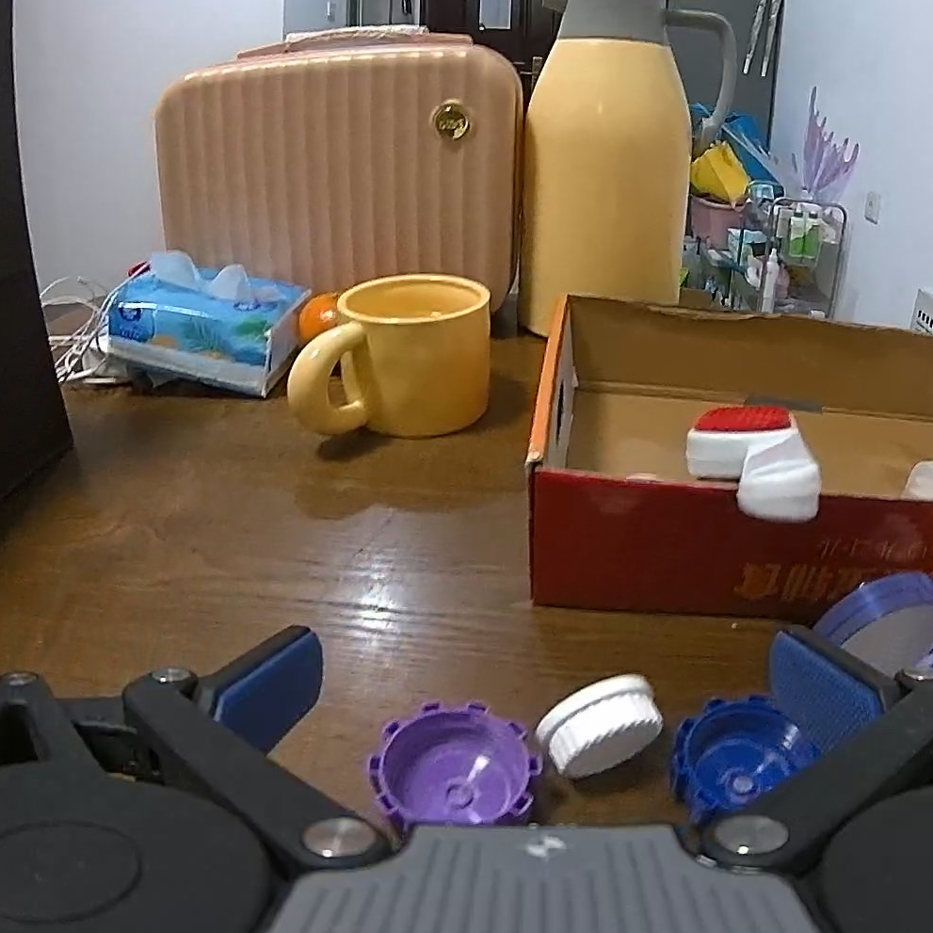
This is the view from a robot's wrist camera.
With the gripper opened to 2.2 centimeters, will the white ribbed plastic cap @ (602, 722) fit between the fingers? No
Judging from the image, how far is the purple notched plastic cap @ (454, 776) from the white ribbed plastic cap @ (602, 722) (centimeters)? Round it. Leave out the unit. 5
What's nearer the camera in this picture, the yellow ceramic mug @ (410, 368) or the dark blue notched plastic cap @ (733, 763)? dark blue notched plastic cap
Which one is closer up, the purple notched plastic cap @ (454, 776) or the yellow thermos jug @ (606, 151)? purple notched plastic cap
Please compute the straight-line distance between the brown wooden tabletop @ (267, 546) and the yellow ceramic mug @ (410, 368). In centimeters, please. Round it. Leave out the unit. 13
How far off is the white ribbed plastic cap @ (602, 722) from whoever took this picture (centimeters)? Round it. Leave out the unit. 21
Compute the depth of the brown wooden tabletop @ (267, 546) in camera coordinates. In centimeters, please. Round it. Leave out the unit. 33
